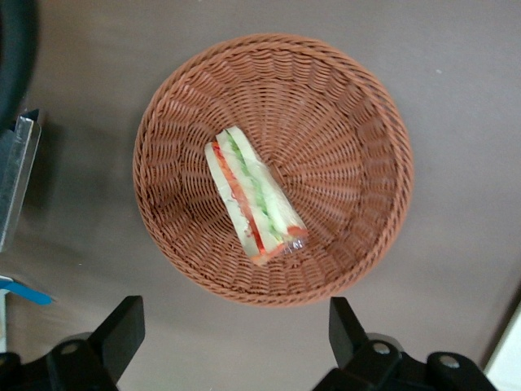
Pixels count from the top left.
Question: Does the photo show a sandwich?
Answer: Yes.

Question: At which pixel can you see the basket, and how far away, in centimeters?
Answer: (357, 129), 34.3 cm

